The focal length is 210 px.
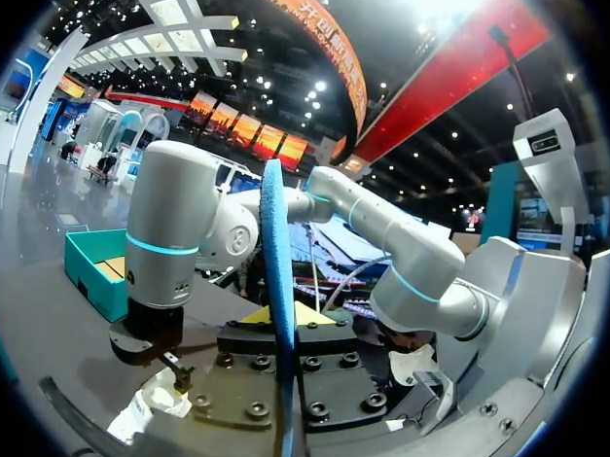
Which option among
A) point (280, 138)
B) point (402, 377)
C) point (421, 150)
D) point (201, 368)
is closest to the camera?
point (201, 368)

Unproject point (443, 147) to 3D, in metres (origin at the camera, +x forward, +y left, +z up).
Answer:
(4.717, -4.097, 2.360)

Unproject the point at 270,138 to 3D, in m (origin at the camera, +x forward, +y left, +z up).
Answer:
(6.533, 1.144, 3.087)

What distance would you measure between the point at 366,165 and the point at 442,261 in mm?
7187

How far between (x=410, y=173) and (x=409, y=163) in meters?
0.536

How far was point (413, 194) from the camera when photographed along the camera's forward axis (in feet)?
23.430

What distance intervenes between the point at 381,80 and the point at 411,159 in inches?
122.63

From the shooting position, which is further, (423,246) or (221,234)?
(423,246)

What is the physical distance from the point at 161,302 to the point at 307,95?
629.1cm

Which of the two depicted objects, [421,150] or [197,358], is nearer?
[197,358]

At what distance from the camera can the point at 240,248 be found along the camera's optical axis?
28.0 centimetres

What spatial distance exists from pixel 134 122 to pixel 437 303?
5.998m

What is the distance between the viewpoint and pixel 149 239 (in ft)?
0.543

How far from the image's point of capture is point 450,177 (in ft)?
18.395

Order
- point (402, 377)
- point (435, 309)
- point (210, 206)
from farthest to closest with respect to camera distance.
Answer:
point (402, 377)
point (435, 309)
point (210, 206)

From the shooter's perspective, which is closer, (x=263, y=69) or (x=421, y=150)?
(x=263, y=69)

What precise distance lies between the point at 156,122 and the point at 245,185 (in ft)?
11.829

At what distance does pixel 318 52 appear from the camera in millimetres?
3109

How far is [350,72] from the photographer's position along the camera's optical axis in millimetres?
3473

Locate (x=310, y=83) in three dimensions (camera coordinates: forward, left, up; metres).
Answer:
(4.507, -0.203, 3.876)

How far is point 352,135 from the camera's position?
547.6 centimetres

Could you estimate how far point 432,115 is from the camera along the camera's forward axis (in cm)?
346.6

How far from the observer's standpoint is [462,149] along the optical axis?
13.967 feet
